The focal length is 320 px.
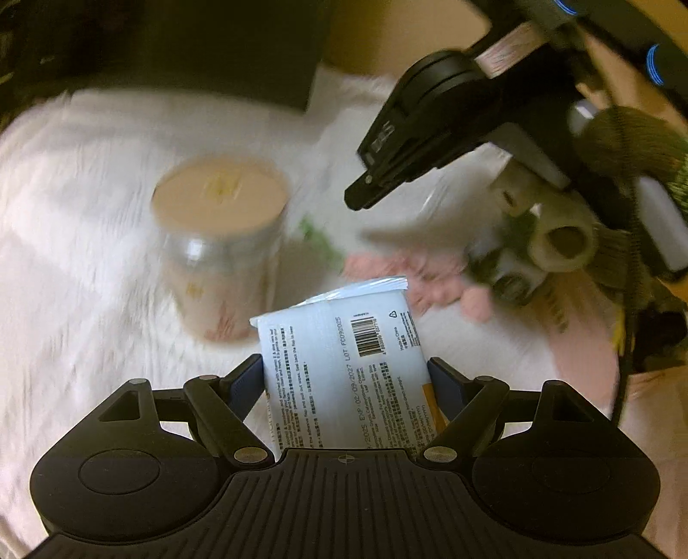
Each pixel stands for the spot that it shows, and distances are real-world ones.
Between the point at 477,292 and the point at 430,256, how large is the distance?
0.06 meters

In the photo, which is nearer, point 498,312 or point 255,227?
point 255,227

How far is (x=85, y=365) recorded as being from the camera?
0.16 m

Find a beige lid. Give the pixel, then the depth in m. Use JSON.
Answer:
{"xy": [220, 201], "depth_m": 0.146}

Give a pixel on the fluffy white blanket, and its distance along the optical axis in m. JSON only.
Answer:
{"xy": [86, 215], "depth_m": 0.207}

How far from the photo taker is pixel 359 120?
337 mm

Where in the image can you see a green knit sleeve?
[624,142]

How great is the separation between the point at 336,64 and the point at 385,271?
291 mm

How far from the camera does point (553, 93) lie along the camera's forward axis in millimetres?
97

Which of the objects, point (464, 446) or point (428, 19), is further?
point (428, 19)

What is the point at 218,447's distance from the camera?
0.06 meters

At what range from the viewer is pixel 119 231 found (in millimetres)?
206

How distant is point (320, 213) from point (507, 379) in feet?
0.75

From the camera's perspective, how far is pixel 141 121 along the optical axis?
1.004 ft

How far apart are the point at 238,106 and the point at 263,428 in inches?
13.36

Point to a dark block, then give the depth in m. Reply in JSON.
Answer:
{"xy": [215, 52], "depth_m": 0.255}

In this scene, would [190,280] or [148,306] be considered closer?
[190,280]

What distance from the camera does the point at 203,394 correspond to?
84 mm

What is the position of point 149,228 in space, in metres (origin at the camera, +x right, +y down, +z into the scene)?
(-0.151, -0.044, 0.212)

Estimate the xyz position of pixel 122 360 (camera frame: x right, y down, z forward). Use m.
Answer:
(-0.148, 0.049, 0.171)

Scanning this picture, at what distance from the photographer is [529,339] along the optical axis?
0.27m
